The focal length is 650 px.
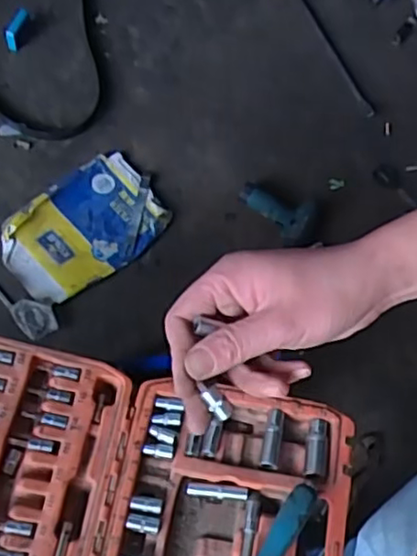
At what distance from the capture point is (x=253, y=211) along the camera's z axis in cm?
142.5

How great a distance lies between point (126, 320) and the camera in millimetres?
1289

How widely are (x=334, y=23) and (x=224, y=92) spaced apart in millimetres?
374

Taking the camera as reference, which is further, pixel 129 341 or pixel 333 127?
pixel 333 127

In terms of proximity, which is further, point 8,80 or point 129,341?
point 8,80

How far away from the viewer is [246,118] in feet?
5.002

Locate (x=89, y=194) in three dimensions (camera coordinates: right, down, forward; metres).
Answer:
(-0.246, -0.171, 1.381)

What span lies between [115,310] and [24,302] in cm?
17.0

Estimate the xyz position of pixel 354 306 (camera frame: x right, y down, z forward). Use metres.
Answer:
(0.079, 0.016, 0.348)

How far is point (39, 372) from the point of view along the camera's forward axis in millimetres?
550

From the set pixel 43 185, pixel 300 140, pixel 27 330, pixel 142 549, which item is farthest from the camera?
pixel 300 140

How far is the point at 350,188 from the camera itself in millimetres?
1489

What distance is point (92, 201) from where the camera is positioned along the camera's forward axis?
1376 millimetres

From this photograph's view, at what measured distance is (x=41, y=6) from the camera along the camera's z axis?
1485 mm

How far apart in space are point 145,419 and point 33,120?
1.036 m

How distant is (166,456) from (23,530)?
0.122 metres

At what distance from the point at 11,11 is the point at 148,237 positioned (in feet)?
1.910

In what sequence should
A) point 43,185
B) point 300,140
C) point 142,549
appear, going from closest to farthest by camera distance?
1. point 142,549
2. point 43,185
3. point 300,140

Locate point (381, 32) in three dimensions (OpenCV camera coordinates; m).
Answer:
(0.451, -0.635, 1.699)

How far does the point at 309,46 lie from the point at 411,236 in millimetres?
1388

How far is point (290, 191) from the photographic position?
4.766 ft

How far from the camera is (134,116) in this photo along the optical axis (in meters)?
1.455

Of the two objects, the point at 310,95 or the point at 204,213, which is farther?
the point at 310,95
